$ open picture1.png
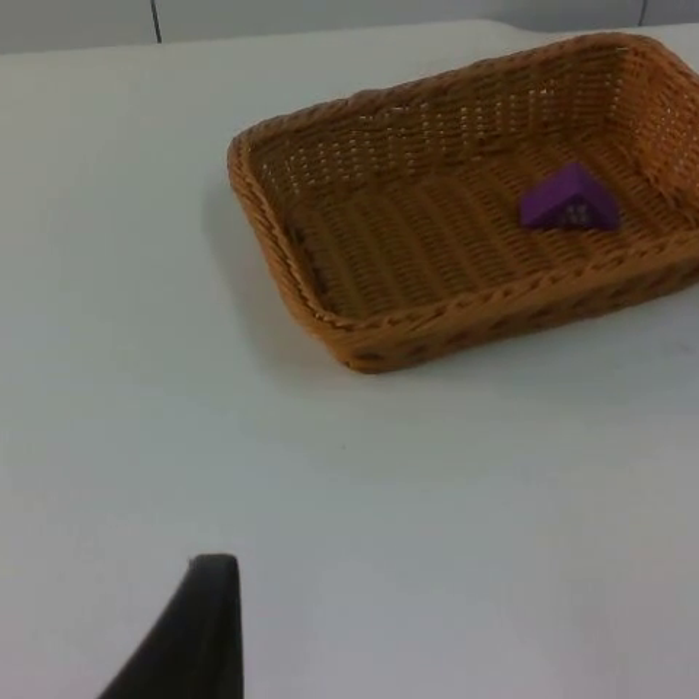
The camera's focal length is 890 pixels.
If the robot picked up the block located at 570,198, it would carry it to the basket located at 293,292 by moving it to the left in the frame.
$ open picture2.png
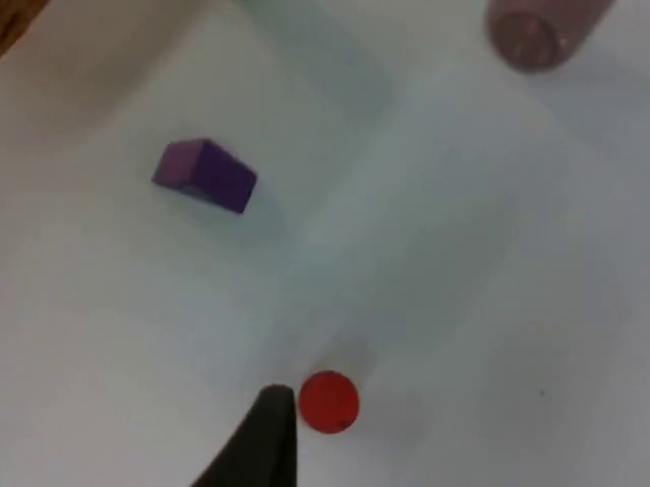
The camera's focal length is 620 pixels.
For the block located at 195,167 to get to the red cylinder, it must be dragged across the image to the right.
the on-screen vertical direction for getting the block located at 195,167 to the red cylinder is up
